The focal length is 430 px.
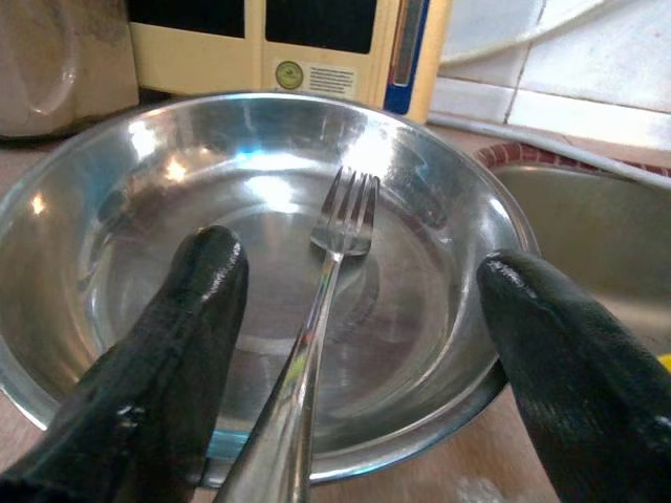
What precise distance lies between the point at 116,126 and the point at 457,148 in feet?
0.45

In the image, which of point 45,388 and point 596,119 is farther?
point 596,119

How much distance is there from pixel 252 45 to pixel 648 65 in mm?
376

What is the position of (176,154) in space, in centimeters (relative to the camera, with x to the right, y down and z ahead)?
(-7.0, -4.1, 17.8)

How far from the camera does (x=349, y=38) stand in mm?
273

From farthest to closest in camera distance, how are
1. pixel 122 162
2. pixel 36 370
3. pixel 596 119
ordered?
pixel 596 119, pixel 122 162, pixel 36 370

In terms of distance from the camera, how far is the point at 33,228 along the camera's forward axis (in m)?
0.12

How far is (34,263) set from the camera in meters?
0.12

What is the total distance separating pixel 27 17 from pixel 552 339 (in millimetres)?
273

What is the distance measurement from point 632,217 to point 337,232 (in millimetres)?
339

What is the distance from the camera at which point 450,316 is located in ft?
0.47

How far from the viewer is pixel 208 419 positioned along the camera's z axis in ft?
0.24

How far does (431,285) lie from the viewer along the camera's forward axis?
158 mm

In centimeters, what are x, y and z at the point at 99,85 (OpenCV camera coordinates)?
(-15.0, -10.3, 25.9)

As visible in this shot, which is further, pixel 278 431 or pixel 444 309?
pixel 444 309

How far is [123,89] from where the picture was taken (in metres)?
0.28

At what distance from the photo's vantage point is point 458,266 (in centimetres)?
15.6

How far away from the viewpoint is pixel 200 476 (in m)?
0.07

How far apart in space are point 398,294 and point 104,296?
0.335 ft

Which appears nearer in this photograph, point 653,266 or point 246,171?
point 246,171

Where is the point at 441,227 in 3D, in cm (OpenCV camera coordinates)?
(4.1, -0.9, 17.1)

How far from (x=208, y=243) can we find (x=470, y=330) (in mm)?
81

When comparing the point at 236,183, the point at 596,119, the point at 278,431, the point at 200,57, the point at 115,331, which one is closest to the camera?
the point at 278,431
